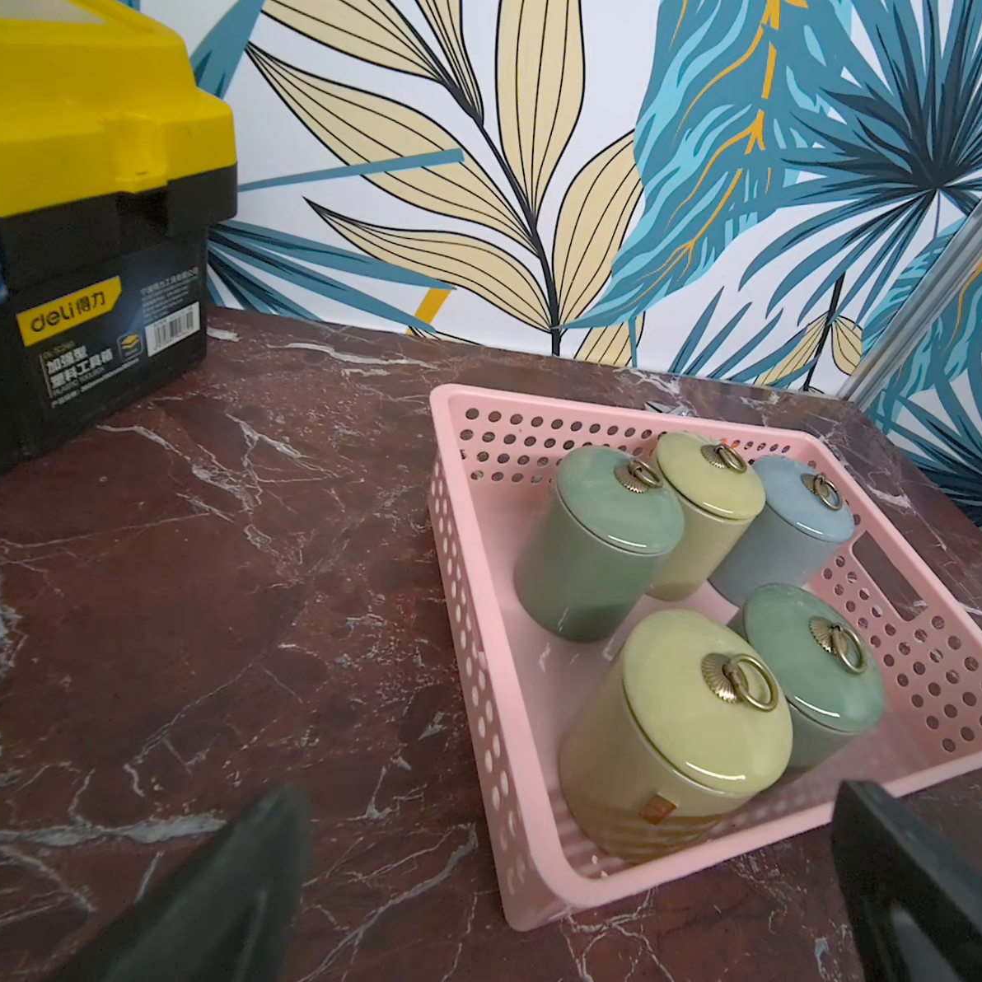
The yellow canister at x=710, y=475 should sit in the middle of the final image. Trimming is not allowed, only adding canvas: which side, left or right?
1) left
2) right
-> 2)
Suppose the lens is sharp at the distance of the yellow canister at x=710, y=475. Is the yellow-green canister at x=677, y=739 blurry from being behind the focus or in front of the focus?
1) behind the focus
2) in front of the focus
-> 2)
Would the camera flash's light be stronger by the time it reached the yellow-green canister at x=677, y=739 than at the blue canister at x=803, y=526?
1) no
2) yes
-> 2)
